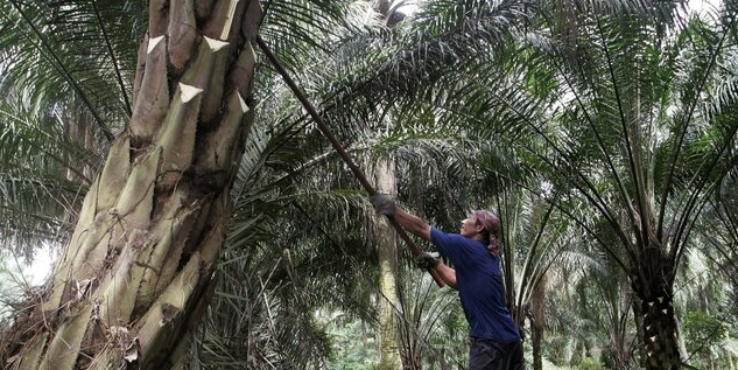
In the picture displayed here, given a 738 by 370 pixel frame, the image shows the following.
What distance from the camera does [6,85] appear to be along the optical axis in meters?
6.45

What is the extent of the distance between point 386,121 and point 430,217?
11.3 ft

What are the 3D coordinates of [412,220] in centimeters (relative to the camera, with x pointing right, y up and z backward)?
(26, -21, -436)

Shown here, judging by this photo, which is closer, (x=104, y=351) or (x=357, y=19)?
(x=104, y=351)

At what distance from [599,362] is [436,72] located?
88.0 feet

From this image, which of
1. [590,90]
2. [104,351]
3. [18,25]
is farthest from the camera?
[590,90]

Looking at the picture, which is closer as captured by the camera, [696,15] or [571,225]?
[696,15]

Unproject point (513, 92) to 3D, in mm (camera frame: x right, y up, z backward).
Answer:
(1573, 1006, -7792)

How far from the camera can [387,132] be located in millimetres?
7721

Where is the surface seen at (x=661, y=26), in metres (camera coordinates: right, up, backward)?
(2.44, 1.32, -6.01)

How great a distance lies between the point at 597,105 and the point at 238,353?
16.1 feet

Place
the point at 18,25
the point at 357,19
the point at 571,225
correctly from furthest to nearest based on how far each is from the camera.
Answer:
the point at 571,225, the point at 357,19, the point at 18,25

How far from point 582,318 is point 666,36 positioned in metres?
25.3

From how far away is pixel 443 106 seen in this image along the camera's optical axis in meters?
7.26

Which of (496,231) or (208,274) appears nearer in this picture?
(208,274)

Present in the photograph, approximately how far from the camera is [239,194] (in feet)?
16.2

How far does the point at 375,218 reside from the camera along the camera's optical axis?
900 cm

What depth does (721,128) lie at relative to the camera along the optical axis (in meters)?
8.40

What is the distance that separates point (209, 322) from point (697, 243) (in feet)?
64.7

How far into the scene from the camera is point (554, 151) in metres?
8.81

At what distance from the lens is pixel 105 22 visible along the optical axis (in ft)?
16.4

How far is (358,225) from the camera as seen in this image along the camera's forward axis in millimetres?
9842

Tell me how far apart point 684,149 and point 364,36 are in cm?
482
